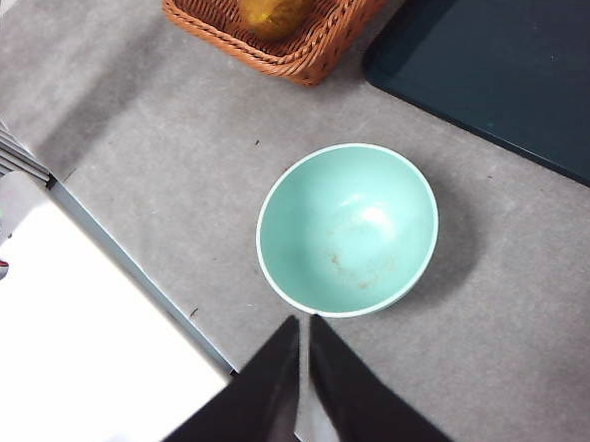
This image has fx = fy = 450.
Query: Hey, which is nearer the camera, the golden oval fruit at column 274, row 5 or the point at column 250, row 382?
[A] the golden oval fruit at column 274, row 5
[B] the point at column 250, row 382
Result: [B] the point at column 250, row 382
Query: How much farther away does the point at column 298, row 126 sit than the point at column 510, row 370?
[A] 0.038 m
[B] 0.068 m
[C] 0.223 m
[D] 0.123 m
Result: [D] 0.123 m
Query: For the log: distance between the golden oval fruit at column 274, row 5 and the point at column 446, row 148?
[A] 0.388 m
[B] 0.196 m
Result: [B] 0.196 m
